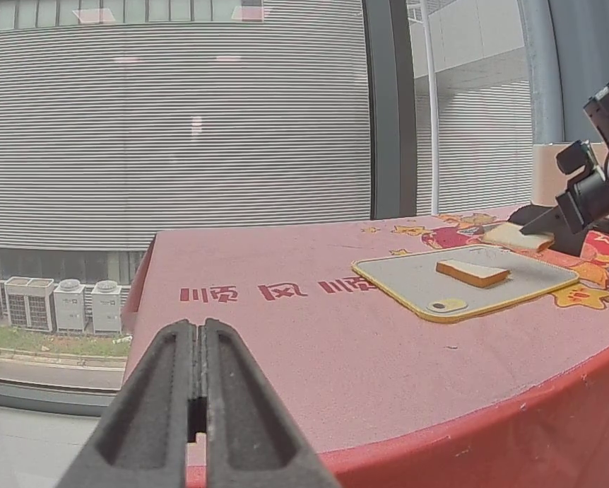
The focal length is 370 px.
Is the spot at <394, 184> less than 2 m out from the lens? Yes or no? yes
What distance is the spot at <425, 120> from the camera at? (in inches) It's roughly 51.2 in from the lens.
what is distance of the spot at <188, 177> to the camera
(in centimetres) Depth: 111.2 cm.
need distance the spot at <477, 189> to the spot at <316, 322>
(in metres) Estimated: 1.287 m.
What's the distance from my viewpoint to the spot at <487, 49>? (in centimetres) The camera is 132.3 cm from the spot at <487, 49>.
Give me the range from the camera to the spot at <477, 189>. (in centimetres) Roughly 145.2 cm from the viewpoint.
